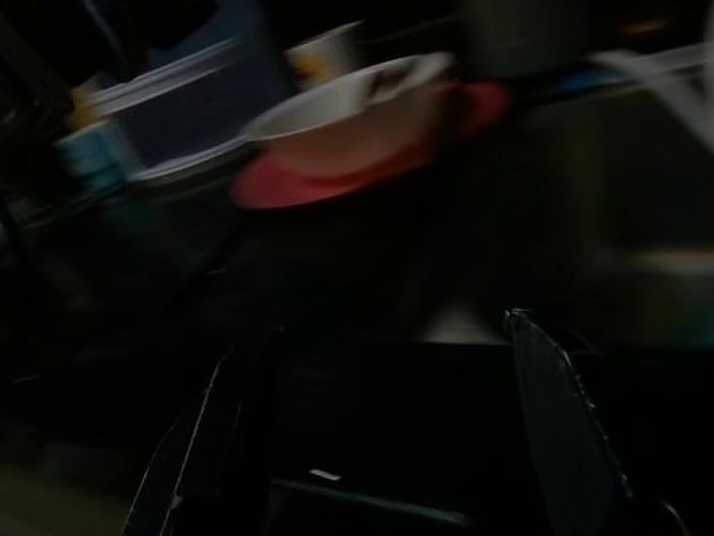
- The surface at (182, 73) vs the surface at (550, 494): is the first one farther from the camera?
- Yes.
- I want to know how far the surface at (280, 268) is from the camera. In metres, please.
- About 0.313 meters.
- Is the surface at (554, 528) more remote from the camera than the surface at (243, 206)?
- No.
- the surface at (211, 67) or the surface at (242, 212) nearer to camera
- The surface at (242, 212).
